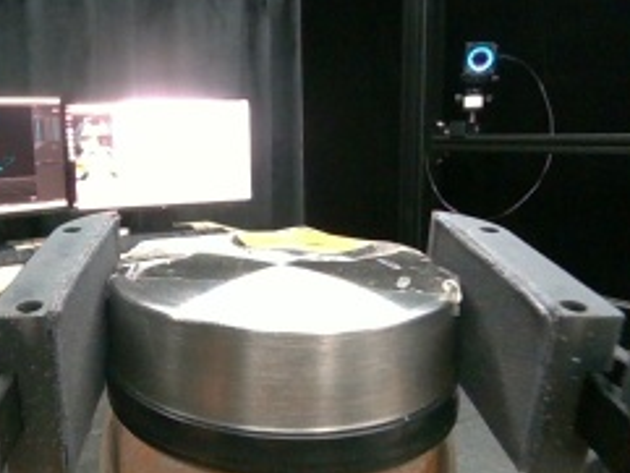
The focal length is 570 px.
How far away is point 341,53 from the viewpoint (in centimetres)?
150.4

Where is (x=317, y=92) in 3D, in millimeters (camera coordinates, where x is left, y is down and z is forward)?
(-2, -392, 1559)

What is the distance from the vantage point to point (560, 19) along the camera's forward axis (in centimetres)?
129.0

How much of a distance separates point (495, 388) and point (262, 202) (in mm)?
2422

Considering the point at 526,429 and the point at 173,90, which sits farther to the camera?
the point at 173,90

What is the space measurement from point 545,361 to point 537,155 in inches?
52.20

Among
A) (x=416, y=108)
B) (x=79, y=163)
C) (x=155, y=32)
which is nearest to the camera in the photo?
(x=416, y=108)

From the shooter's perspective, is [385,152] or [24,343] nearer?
[24,343]

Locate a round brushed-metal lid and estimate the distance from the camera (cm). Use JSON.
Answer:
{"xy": [283, 346], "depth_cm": 7.3}

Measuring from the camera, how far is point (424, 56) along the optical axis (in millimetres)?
1408

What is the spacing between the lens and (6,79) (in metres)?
1.91

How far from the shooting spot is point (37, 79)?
6.497ft

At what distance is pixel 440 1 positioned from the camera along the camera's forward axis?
4.673 ft

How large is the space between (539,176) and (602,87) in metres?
0.21

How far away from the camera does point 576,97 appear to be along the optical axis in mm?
1281

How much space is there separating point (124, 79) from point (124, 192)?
497 millimetres

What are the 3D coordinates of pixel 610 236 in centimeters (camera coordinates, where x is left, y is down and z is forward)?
(-56.1, -0.1, 120.3)

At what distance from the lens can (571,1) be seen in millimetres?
1268
